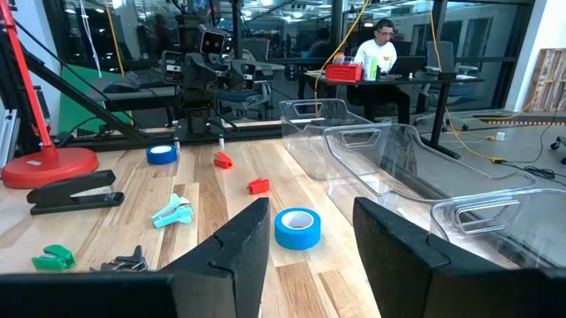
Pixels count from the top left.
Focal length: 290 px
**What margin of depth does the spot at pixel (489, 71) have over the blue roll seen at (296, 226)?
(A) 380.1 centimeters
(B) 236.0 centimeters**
A

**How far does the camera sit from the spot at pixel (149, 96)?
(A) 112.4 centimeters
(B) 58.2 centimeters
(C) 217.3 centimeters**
A

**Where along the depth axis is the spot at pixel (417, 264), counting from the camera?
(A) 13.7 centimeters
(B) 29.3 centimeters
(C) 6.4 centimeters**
C

